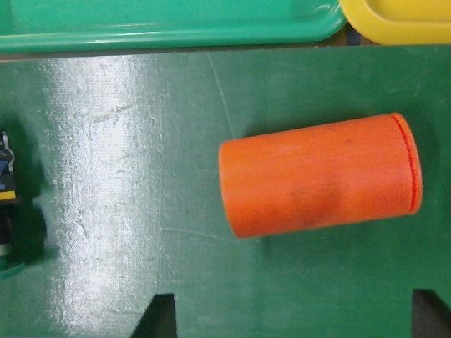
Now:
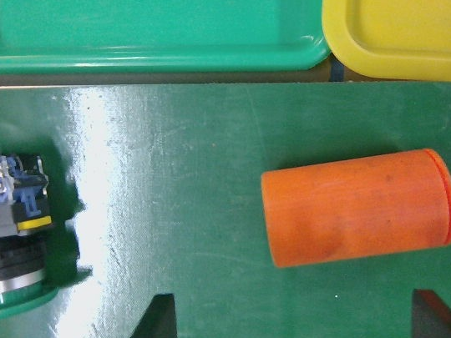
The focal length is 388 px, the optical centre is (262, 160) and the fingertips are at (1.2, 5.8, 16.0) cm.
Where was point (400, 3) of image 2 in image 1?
out of view
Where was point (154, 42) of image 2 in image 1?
[164, 18]
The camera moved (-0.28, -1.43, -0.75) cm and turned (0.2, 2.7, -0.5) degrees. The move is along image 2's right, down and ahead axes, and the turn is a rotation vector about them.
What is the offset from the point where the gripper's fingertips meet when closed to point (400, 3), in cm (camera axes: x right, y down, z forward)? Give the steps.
In image 1: out of view, so can't triangulate
Estimated depth ≈ 26.0 cm
Right of the camera = (x - centre x) × depth / focal length = (400 - 262) × 26.0 / 388 = 9.2 cm
Down from the camera = (y - centre y) × depth / focal length = (3 - 160) × 26.0 / 388 = -10.5 cm
From the fingertips = (right, down, depth) - fingertips = (9.2, -10.5, 26.0) - (1.2, 5.8, 16.0) = (8.0, -16.3, 10.0) cm
Between the fingers? no
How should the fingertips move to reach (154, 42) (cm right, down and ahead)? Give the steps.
In image 1: (164, 18)
Lens distortion: small
Without the rotation = (164, 18) rotated by (-0.2, -2.7, 0.5) degrees = (146, 17)
Disparity in y = 17 - 42 = -25 px
Pixels from centre = 17 - 160 = -143 px
Depth = (focal length × move down - pixels from centre × move ahead) / disparity = (388 × (-1.43) - (-143) × (-0.75)) / (-25) = (-554.84 - 107.25) / (-25) = -662.09 / (-25) = 26.5 cm
Right of the camera = (x - centre x) × depth / focal length = (154 - 262) × 26.5 / 388 = -7.4 cm
Down from the camera = (y - centre y) × depth / focal length = (42 - 160) × 26.5 / 388 = -8.1 cm
From the fingertips = (right, down, depth) - fingertips = (-7.4, -8.1, 26.5) - (1.2, 5.8, 16.0) = (-8.6, -13.9, 10.5) cm
Between the fingers? no
